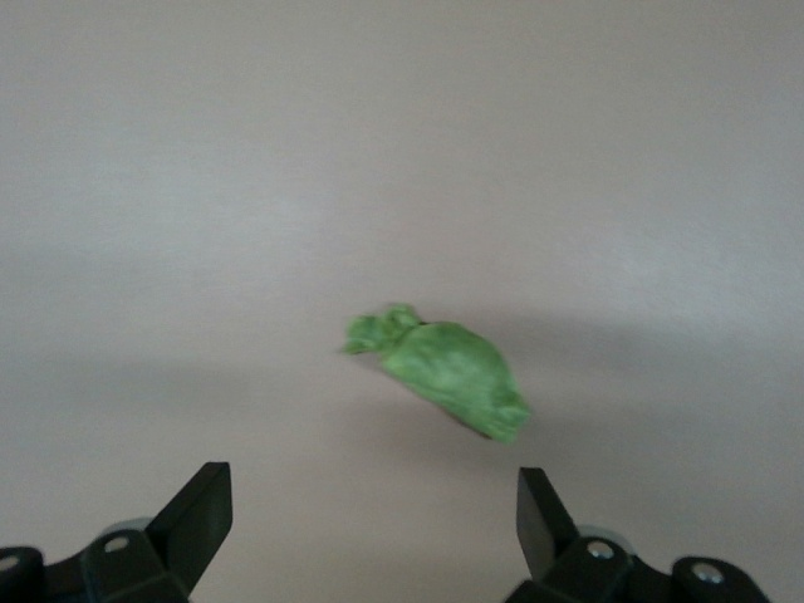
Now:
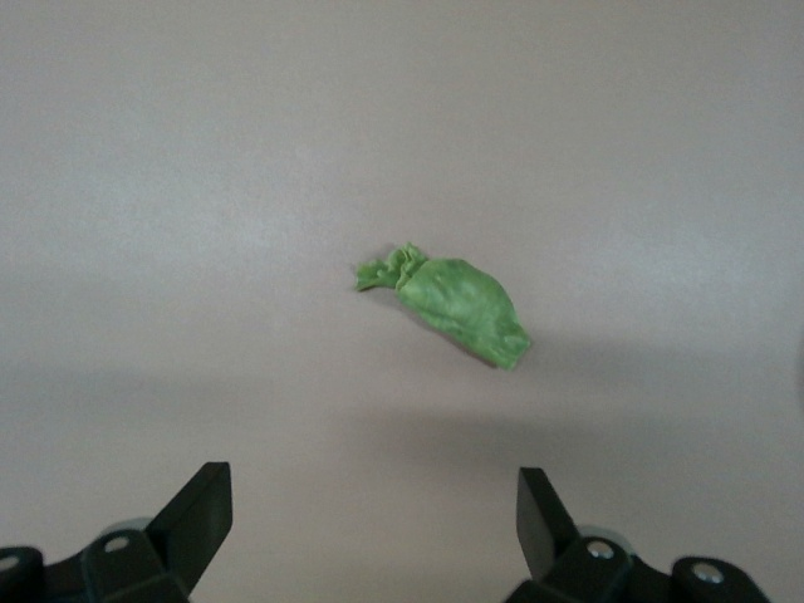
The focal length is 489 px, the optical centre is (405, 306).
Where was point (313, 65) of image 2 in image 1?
[294, 115]
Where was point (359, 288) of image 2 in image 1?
[347, 351]
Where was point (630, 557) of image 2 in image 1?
on the gripper
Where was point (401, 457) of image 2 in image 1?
[388, 532]
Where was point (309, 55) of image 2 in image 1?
[290, 104]
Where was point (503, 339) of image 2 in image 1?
[499, 411]
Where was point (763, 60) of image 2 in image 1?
[786, 107]
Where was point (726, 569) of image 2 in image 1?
on the gripper
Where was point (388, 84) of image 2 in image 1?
[375, 135]
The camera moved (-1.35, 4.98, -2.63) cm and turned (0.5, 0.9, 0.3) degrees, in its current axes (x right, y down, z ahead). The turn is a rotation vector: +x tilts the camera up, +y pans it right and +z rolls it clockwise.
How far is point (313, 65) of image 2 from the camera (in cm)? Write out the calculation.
Match in image 1: (294, 115)
Lens distortion: small
With the camera's turn undone = (294, 115) rotated by (-0.5, -0.9, -0.3) degrees = (285, 120)
Shift in y = 120 − 65 = 55 px
Pixels from centre = 120 − 306 = -186 px
Depth = (focal length × move down − pixels from centre × move ahead) / shift = (489 × 4.98 − (-186) × (-2.63)) / 55 = (2435.22 − 489.18) / 55 = 1946.04 / 55 = 35.4 cm
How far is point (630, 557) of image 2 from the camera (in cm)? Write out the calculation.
Match in image 1: it moves with the camera, so can't triangulate
Depth ≈ 10.4 cm
